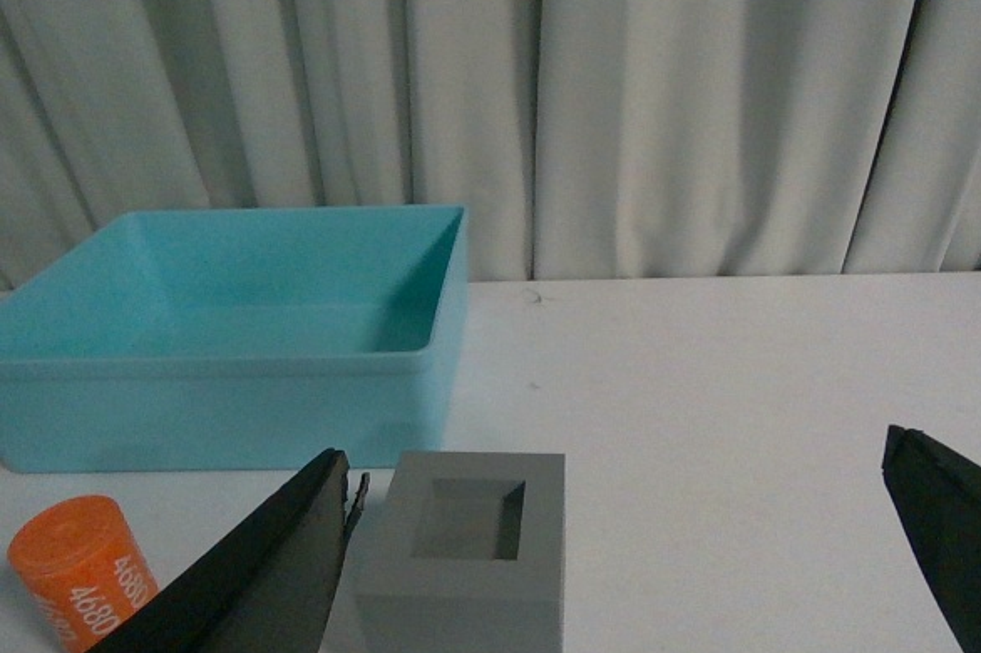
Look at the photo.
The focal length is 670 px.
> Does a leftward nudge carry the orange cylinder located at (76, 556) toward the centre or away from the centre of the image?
away from the centre
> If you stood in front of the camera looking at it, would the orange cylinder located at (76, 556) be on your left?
no
